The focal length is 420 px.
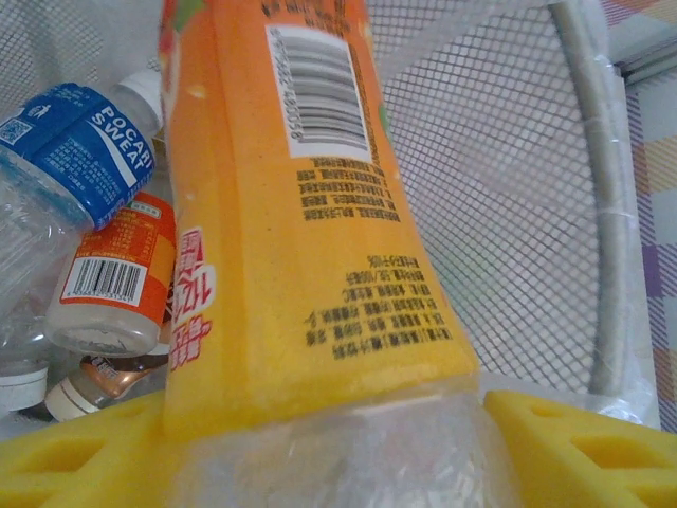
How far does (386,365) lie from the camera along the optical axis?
6.3cm

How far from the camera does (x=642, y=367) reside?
62.4 cm

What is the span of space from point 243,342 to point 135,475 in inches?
1.17

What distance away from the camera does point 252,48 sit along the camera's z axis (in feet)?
0.260

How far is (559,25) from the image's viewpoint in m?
0.123

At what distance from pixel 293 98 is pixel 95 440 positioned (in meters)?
0.069

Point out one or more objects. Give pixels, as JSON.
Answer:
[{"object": "orange-labelled clear plastic bottle", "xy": [285, 243]}, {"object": "blue-labelled clear bottle", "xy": [91, 144]}]

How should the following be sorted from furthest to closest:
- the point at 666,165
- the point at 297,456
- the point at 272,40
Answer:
the point at 666,165 → the point at 272,40 → the point at 297,456

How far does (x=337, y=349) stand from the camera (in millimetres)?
63

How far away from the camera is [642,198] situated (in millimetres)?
710

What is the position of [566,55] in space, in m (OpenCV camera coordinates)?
(0.069, -0.059, 0.122)

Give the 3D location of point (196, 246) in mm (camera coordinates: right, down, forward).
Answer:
(-24, -2, 73)

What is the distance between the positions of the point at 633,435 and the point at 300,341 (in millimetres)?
58

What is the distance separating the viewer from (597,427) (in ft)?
0.233

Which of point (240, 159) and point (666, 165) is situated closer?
point (240, 159)

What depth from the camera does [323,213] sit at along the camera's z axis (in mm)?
72

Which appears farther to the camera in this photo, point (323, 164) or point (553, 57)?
point (553, 57)
